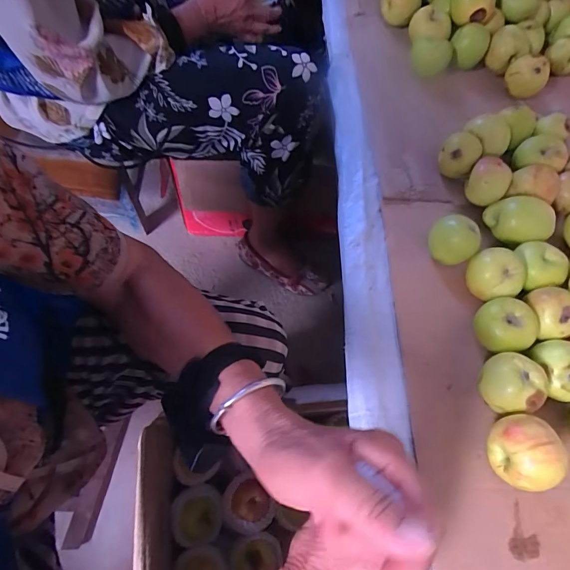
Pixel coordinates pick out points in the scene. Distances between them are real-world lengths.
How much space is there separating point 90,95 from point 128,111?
0.203ft

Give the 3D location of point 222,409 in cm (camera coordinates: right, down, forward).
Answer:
(-4.2, 8.4, 26.6)

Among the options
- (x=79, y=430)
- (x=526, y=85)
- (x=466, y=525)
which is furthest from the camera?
(x=526, y=85)

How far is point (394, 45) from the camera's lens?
0.752 m

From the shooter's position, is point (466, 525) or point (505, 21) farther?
point (505, 21)

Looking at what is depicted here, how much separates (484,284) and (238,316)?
0.927 ft

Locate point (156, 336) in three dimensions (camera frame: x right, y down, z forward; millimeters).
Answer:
(-105, 42, 324)

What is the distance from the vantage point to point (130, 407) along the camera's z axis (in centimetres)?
40.8

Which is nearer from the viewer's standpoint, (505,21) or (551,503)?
(551,503)

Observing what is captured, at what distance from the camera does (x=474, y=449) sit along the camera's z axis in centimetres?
40.2

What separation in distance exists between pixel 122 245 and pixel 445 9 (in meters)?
0.699

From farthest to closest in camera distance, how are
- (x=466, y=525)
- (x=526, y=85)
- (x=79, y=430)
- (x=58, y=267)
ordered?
(x=526, y=85) > (x=79, y=430) > (x=466, y=525) > (x=58, y=267)

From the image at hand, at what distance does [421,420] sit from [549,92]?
0.644 metres

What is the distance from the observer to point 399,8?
691 millimetres

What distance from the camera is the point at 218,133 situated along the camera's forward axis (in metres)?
0.666

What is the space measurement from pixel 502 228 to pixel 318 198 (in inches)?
13.03

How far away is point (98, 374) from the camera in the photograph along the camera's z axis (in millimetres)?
398

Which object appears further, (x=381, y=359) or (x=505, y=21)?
(x=505, y=21)

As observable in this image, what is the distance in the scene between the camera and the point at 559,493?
1.296 feet

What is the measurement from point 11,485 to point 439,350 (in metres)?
0.407

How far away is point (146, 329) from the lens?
0.335 m

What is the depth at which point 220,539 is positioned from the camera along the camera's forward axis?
648 millimetres

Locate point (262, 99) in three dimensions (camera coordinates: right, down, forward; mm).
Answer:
(-34, -274, 581)
